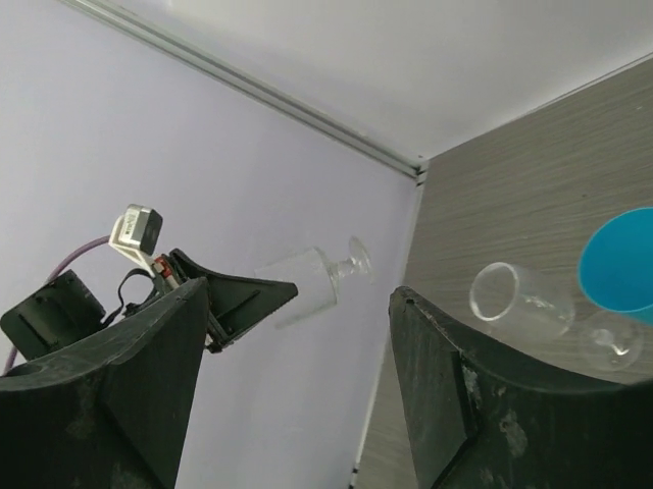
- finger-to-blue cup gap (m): 0.352
